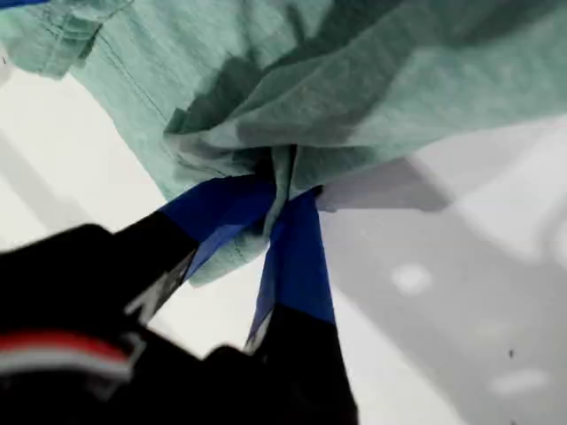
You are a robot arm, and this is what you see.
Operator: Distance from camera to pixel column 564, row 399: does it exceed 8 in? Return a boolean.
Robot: False
